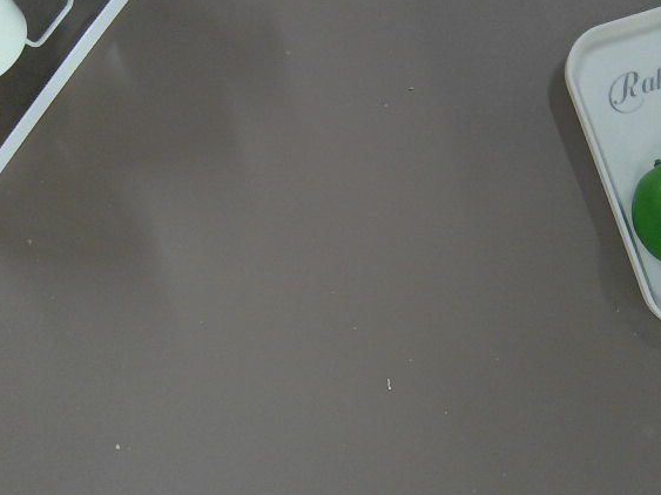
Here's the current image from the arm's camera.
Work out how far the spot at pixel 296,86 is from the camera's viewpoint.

About 38.8 cm

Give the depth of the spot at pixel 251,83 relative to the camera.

About 38.8 cm

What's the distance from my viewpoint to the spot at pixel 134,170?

About 38.3 cm

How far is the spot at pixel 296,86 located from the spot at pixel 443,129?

About 10.8 cm

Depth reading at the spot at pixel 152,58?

About 39.0 cm

